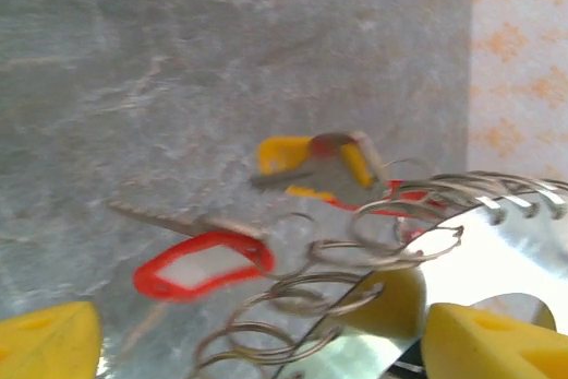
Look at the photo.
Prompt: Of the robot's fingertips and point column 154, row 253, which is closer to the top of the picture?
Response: Point column 154, row 253 is closer to the top edge than the robot's fingertips.

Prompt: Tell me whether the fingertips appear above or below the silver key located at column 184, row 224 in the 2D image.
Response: The fingertips appear below the silver key located at column 184, row 224 in the 2D image.

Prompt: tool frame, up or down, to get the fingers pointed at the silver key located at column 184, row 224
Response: Shift down.

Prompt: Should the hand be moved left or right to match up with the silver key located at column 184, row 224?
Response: Confirmed: left.

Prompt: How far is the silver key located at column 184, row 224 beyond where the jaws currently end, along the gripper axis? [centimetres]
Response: 9.0 cm ahead.

